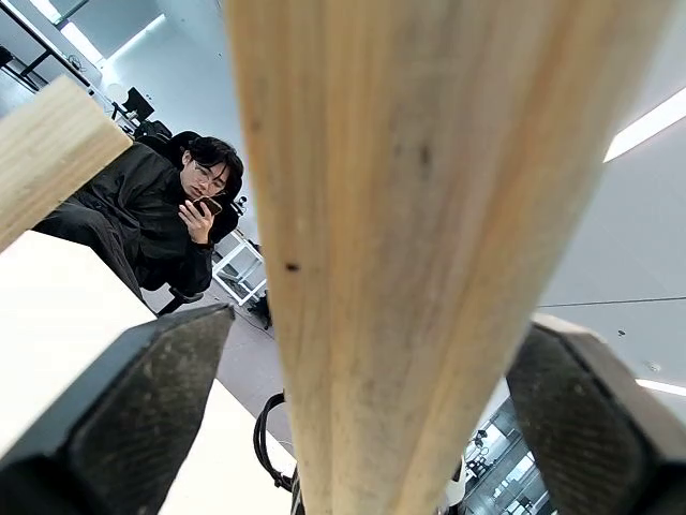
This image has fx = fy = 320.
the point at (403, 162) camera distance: 40 mm
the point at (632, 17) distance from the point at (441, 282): 37 mm
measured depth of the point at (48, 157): 143 mm
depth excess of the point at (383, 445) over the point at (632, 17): 38 mm
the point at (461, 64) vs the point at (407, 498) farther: the point at (407, 498)
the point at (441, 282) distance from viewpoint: 46 mm
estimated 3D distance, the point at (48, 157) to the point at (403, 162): 179 mm
